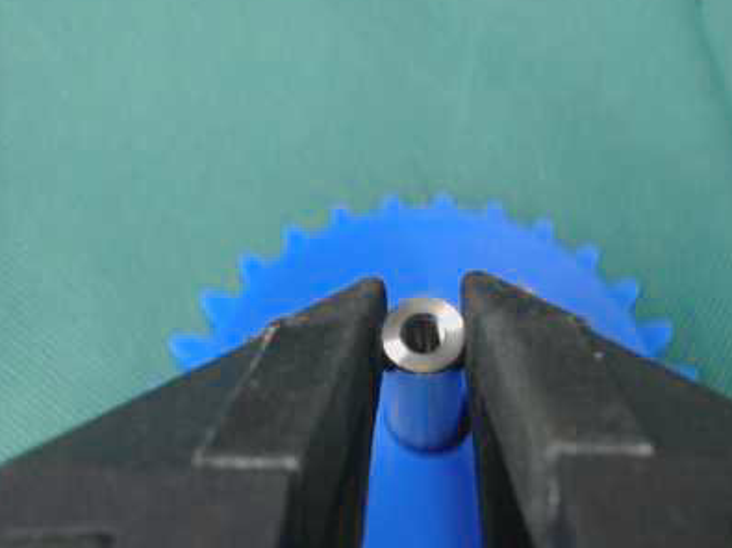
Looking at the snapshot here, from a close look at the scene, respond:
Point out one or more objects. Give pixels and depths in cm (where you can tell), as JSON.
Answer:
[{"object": "silvery shaft", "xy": [423, 336], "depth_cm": 16.1}, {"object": "gear", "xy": [432, 249]}]

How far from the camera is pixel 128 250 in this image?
9.00 inches

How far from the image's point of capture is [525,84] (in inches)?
9.52

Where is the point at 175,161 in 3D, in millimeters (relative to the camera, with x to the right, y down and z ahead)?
(-37, -22, 237)

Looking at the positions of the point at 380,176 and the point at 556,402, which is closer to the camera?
the point at 556,402

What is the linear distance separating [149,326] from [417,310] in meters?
0.078

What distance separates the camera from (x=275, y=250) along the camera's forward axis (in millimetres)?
226

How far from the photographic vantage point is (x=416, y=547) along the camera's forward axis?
0.174 m

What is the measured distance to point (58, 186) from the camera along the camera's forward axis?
235 millimetres

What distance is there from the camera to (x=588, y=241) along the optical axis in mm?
226

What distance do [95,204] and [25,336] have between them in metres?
0.029

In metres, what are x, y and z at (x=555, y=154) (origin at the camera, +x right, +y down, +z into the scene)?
(0.037, -0.023, 0.234)

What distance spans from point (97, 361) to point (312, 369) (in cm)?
11.3

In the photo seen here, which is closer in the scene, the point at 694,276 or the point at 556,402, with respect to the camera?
the point at 556,402

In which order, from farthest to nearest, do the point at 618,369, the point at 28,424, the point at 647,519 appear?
the point at 28,424
the point at 618,369
the point at 647,519

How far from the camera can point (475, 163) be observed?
0.768ft

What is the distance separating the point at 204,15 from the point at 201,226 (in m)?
0.051

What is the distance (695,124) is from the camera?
9.30 inches
